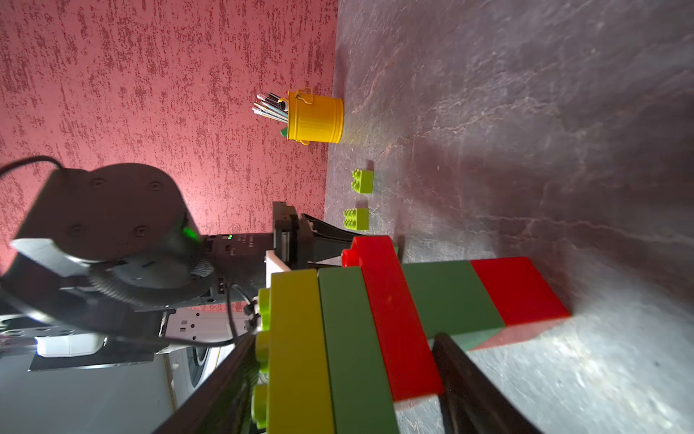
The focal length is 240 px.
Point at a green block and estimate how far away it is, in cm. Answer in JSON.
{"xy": [362, 398], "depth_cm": 7.7}
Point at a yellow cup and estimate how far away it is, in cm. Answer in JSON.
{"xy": [316, 113], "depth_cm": 50.2}
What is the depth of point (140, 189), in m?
0.142
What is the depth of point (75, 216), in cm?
12.5
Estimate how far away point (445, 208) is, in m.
0.201
